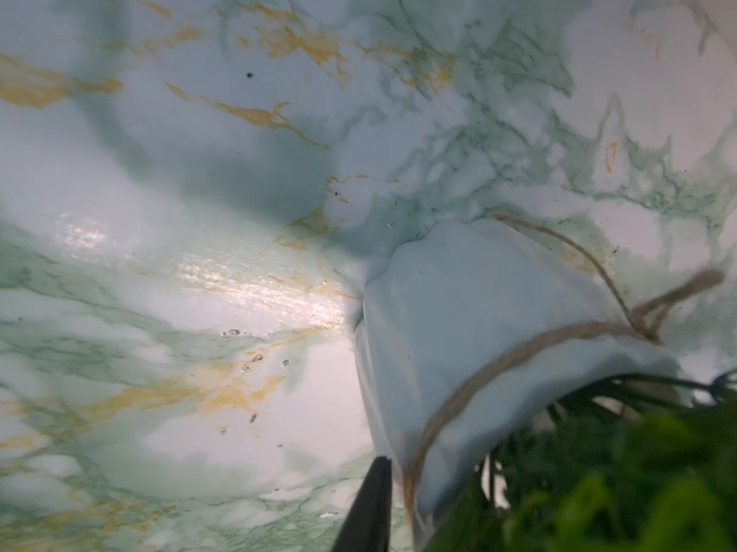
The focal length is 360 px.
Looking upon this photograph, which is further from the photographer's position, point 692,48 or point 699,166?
point 699,166

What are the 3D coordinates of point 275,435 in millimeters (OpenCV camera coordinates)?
(-40, 66, 166)

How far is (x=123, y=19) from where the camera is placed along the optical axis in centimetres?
9.7

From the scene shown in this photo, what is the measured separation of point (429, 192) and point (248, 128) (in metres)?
0.063

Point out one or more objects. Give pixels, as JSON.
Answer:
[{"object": "white pot", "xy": [465, 333]}]

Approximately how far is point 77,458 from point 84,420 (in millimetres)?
18

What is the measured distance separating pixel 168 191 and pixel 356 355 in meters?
0.087

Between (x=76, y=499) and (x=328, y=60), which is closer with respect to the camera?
(x=328, y=60)

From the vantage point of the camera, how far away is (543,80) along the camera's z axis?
12.3 centimetres

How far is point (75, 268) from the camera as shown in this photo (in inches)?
4.72

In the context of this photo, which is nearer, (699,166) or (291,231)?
(291,231)

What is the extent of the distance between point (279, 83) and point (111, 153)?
50 mm

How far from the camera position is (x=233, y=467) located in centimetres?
16.9

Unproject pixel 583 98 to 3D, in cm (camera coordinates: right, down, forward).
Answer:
(8.3, -6.4, 12.9)

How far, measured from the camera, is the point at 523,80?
4.78 inches

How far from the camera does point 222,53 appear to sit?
0.338ft

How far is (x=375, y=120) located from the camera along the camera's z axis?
0.118m

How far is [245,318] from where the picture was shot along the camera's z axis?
0.455 ft
